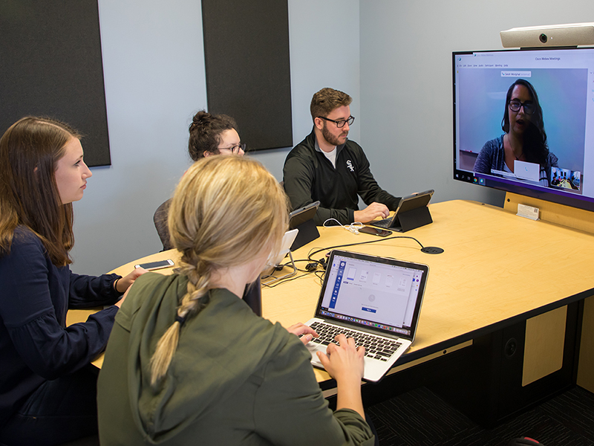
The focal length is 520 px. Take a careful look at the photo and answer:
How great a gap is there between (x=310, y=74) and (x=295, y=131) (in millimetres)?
428

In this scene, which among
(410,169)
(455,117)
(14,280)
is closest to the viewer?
(14,280)

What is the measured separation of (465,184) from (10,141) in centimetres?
260

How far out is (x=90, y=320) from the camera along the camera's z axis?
1.53 metres

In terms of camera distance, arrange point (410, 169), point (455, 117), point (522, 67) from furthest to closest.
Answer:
point (410, 169) > point (455, 117) > point (522, 67)

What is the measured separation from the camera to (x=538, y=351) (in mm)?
2235

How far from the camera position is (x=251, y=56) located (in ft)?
11.7

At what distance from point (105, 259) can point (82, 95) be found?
0.99 m

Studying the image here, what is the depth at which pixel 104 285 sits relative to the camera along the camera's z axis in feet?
6.03

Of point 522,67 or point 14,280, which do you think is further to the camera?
point 522,67

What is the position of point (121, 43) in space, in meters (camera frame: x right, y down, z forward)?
(-1.04, -1.06, 3.10)

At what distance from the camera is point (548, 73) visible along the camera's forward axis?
2.34m

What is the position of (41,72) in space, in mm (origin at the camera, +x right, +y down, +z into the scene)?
(-1407, -827, 2896)

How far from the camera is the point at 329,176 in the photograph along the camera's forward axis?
3.10 metres

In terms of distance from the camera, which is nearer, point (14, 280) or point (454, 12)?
point (14, 280)

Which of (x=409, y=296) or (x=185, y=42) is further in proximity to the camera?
(x=185, y=42)

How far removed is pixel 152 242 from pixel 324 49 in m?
1.88

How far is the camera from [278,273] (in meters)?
2.02

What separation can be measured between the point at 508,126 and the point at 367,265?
1.48m

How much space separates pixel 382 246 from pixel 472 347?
0.56 metres

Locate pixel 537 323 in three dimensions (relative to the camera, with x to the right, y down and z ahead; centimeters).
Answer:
(101, 42, 217)

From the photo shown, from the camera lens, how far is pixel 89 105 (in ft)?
9.99

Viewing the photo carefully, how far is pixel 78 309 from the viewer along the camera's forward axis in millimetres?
1815
